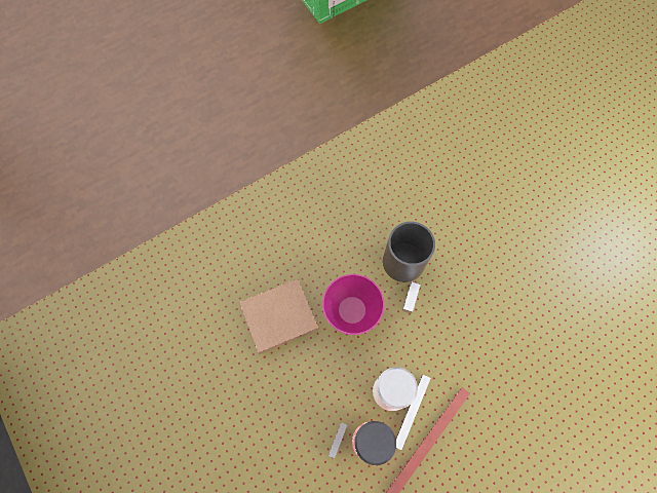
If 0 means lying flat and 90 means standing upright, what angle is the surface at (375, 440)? around 0°
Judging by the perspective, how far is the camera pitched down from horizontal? around 71°
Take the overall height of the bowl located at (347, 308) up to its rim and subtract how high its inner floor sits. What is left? around 5.8 centimeters
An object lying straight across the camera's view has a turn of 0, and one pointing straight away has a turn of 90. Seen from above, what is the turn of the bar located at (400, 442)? around 64°
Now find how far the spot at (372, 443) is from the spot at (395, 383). around 11.2 centimeters
